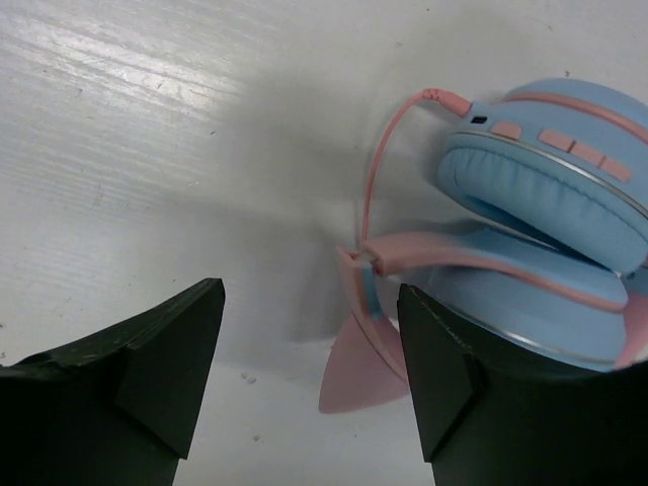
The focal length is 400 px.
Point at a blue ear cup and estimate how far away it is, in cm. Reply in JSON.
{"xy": [507, 179], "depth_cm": 13.8}
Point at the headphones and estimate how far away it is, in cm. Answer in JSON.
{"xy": [548, 162], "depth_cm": 13.1}
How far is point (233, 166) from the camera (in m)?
0.18
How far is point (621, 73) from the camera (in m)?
0.20
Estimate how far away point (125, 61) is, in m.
0.16
